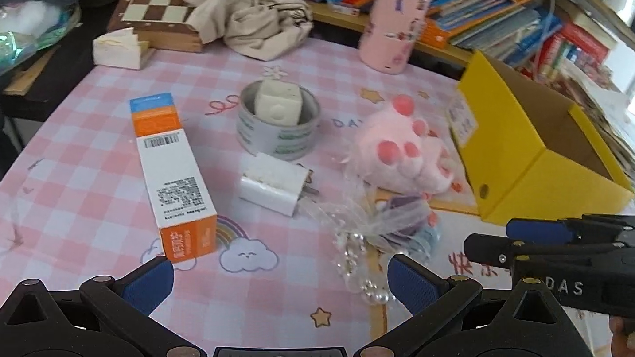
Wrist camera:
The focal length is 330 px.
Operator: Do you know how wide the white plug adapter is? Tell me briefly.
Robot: About 5.4cm.
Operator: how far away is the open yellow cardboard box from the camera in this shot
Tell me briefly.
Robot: It's 25.6cm away.
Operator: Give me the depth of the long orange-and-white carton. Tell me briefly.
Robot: About 22.8cm from the camera.
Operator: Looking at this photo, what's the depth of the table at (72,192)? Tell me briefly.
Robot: Close to 26.2cm.
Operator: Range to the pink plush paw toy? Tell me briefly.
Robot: It's roughly 28.5cm from the lens.
